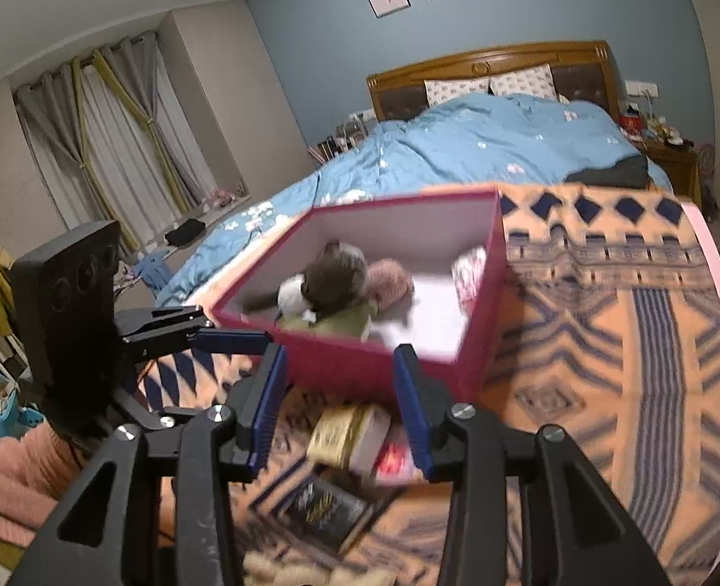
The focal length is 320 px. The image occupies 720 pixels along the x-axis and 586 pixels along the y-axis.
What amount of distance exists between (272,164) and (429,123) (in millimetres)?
1541

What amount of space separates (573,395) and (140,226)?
2.736m

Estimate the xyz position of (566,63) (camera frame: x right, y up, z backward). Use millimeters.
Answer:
(1247, 1295, -1174)

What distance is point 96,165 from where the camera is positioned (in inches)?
64.08

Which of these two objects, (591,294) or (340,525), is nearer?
(340,525)

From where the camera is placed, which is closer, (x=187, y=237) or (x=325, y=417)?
(x=325, y=417)

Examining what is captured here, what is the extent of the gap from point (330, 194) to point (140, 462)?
1.220 meters

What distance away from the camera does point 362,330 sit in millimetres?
333

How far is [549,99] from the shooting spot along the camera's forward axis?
1.207m

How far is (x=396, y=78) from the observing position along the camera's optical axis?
187.7 centimetres

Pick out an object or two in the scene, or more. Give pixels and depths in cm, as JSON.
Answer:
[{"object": "pink open box", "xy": [341, 367], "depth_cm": 26.3}, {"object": "brown plush toy", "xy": [331, 275], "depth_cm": 32.7}, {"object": "gold can", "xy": [346, 434], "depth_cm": 23.3}, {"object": "black packet", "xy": [326, 512], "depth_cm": 20.9}, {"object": "blue duvet", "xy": [454, 156], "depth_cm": 103.5}]

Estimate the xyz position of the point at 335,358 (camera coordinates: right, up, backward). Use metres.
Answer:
(-0.020, -0.054, -0.256)

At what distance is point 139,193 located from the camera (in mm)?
1984

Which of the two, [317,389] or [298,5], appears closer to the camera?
[317,389]

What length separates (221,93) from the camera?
1.995 m

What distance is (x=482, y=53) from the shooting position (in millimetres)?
1457

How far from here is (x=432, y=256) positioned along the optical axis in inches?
17.16

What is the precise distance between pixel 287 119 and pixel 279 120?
10.1cm
